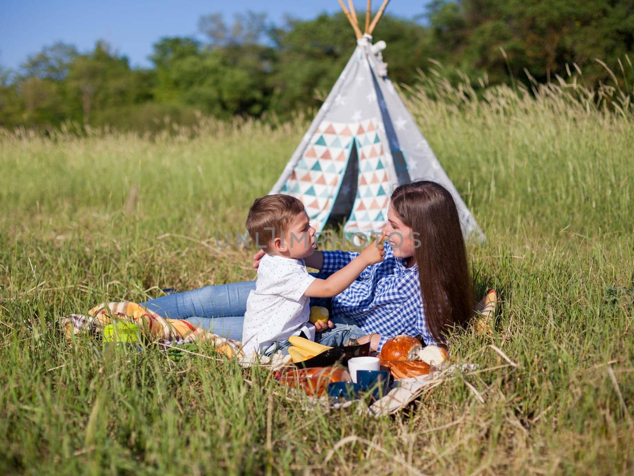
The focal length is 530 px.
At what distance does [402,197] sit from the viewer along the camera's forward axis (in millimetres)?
2447

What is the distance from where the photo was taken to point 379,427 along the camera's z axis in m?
1.80

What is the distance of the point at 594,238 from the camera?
3.33m

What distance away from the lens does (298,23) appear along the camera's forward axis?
1286 inches

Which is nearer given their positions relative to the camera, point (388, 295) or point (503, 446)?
point (503, 446)

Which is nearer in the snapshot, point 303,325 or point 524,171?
point 303,325

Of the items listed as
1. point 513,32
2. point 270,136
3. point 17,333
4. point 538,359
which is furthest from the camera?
point 513,32

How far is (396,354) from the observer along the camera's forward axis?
2.35 meters

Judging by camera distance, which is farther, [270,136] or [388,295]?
[270,136]

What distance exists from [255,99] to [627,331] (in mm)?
30112

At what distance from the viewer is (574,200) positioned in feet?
13.2

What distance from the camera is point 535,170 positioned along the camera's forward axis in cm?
438

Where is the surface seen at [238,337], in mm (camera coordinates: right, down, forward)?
(-421, 530, 2834)

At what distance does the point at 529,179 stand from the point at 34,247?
3739mm

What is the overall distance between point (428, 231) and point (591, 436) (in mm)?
1049

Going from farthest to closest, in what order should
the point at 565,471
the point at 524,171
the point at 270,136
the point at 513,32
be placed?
the point at 513,32 → the point at 270,136 → the point at 524,171 → the point at 565,471

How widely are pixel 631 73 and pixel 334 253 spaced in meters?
3.37

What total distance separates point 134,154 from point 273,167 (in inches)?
95.5

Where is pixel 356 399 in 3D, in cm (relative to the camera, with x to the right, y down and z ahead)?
(14, 57, 187)

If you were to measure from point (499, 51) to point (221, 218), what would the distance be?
13011 millimetres

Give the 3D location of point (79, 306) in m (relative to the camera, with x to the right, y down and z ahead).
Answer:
(-1.27, 0.37, 2.85)

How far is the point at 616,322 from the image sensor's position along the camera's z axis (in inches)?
87.8

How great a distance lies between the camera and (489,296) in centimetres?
253
